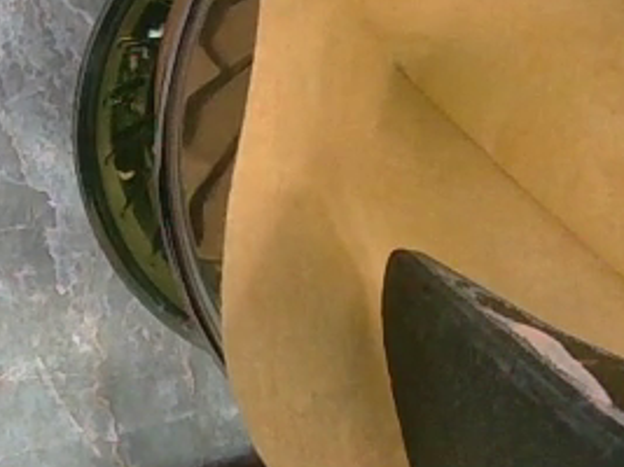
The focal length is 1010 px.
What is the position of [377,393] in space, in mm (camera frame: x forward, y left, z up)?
(150, -8, -22)

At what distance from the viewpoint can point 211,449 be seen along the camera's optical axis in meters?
0.310

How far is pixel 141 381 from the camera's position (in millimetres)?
299

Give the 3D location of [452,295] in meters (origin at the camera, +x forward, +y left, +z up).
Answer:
(0.128, -0.016, -0.007)

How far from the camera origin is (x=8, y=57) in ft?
0.880

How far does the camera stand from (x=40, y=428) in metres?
0.296

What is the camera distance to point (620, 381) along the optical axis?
4.08 inches

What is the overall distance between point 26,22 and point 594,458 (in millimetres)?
215

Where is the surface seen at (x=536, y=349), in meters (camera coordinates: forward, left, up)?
(0.110, -0.022, -0.011)

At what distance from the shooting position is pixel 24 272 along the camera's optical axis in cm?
28.4

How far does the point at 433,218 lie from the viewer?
0.525ft

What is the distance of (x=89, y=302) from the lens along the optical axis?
0.290m

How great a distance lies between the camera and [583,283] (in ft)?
0.522
